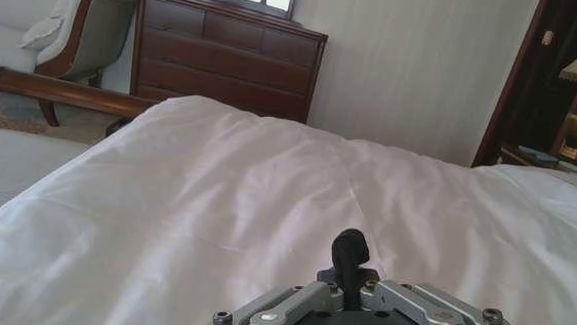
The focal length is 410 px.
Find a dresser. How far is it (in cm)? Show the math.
Location: (246, 59)
Endpoints: (135, 41), (316, 74)
Size in pixels = sqrt((316 - 135)**2 + (74 - 41)**2) = 184 px
Real size ~ 113.9 cm
Distance = focal length * real size / size in pixels = 410 * 113.9 / 184 = 253.8 cm
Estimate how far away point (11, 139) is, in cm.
103.2
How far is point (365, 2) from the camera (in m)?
2.987
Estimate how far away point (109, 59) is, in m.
2.669
